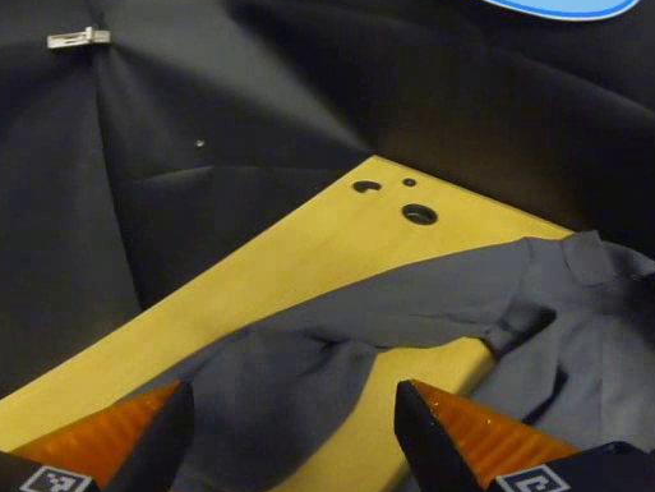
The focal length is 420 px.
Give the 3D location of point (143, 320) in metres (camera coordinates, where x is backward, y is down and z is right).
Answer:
(-0.366, 0.086, -0.178)

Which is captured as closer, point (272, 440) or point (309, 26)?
point (272, 440)

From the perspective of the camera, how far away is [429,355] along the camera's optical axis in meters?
0.370

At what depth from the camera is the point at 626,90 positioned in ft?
1.240

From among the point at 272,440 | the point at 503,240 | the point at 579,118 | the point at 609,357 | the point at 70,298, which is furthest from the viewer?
the point at 70,298

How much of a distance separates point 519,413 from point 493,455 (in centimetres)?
25.7

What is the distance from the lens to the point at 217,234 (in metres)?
0.844

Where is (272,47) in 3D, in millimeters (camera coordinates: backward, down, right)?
(-633, -392, -91)

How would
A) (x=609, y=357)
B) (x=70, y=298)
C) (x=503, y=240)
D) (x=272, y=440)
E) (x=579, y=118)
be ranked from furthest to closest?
(x=70, y=298) → (x=503, y=240) → (x=579, y=118) → (x=609, y=357) → (x=272, y=440)

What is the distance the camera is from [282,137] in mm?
732

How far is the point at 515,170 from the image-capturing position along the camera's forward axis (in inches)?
22.99

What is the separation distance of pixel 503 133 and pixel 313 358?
1.471 feet

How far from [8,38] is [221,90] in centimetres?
39.6

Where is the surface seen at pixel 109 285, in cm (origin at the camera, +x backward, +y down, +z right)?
(-74.5, 10.1, -44.0)

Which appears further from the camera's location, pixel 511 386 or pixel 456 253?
pixel 456 253

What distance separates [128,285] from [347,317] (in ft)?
1.923

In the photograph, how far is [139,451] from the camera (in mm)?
96

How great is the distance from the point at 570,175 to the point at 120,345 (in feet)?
2.057

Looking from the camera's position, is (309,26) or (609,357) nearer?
(609,357)

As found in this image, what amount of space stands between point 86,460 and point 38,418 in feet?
0.829

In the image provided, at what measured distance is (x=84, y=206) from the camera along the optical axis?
64.3 centimetres

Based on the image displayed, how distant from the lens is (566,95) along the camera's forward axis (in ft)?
1.439

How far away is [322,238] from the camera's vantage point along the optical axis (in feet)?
1.702
